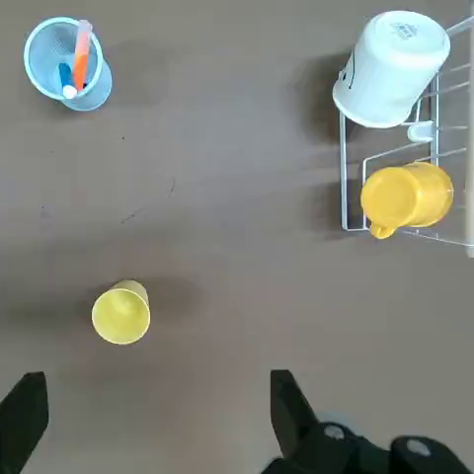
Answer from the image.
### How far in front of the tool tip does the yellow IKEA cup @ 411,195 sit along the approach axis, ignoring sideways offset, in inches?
9.8 in

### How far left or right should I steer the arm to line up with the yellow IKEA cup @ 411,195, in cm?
right by 24.4 cm

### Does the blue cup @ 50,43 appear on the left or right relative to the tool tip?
left

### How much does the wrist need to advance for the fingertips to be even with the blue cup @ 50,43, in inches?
13.1 in

